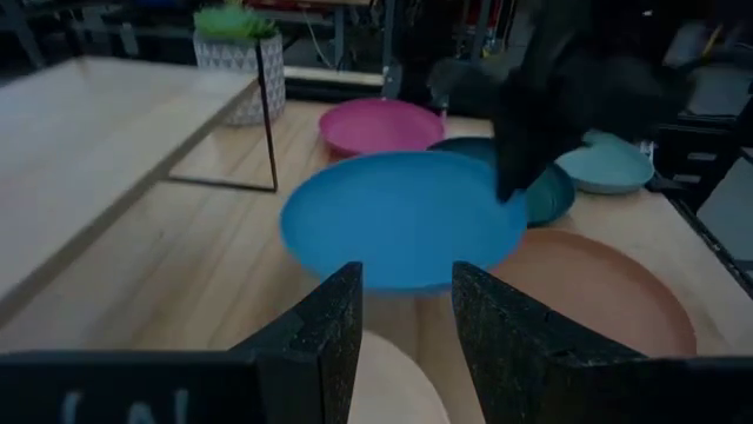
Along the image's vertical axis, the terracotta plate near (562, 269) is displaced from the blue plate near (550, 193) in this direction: down.
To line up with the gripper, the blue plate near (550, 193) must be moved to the left in this image.
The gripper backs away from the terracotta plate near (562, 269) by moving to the left.
